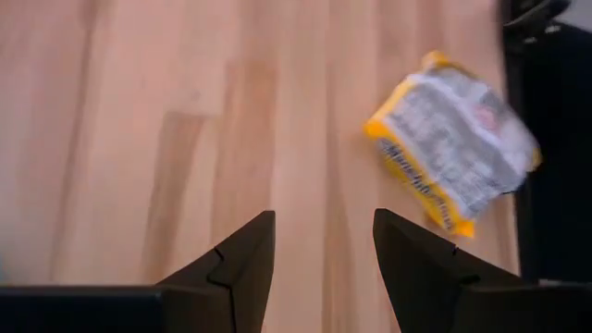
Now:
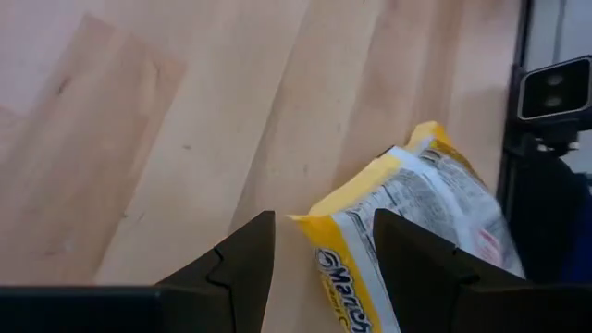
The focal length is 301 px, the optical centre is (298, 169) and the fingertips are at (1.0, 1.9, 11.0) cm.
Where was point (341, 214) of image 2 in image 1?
[386, 117]
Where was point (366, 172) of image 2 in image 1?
[395, 93]
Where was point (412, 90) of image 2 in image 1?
[414, 34]
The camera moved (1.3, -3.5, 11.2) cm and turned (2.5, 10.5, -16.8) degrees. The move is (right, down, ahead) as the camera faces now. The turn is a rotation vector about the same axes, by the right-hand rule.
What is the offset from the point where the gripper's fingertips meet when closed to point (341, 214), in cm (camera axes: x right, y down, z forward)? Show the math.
Same point in image 1: (386, 117)
Lens distortion: small
Corrected for the turn = (386, 117) rotated by (-2.5, -10.5, 16.8) degrees = (338, 151)
Shift in y = 151 - 214 = -63 px
Pixels from centre = 151 - 169 = -18 px
Depth = (focal length * move down - pixels from centre * move ahead) / shift = (301 * (-3.5) - (-18) * 11.2) / (-63) = (-1053.5 - (-201.6)) / (-63) = -851.9 / (-63) = 13.5 cm
Right of the camera = (x - centre x) * depth / focal length = (341 - 298) * 13.5 / 301 = 1.9 cm
Down from the camera = (y - centre y) * depth / focal length = (214 - 169) * 13.5 / 301 = 2.0 cm
Offset = (right, down, depth) - fingertips = (1.9, 2.0, 13.5) - (1.0, 1.9, 11.0) = (0.9, 0.1, 2.5) cm
Would closing now pinch that exact spot? no
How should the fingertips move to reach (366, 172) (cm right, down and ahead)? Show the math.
Same point in image 1: (395, 93)
Lens distortion: small
Corrected for the turn = (395, 93) rotated by (-2.5, -10.5, 16.8) degrees = (352, 132)
Shift in y = 132 - 172 = -40 px
Pixels from centre = 132 - 169 = -37 px
Depth = (focal length * move down - pixels from centre * move ahead) / shift = (301 * (-3.5) - (-37) * 11.2) / (-40) = (-1053.5 - (-414.4)) / (-40) = -639.1 / (-40) = 16.0 cm
Right of the camera = (x - centre x) * depth / focal length = (366 - 298) * 16.0 / 301 = 3.6 cm
Down from the camera = (y - centre y) * depth / focal length = (172 - 169) * 16.0 / 301 = 0.2 cm
Offset = (right, down, depth) - fingertips = (3.6, 0.2, 16.0) - (1.0, 1.9, 11.0) = (2.6, -1.7, 5.0) cm
Would closing now pinch that exact spot? no
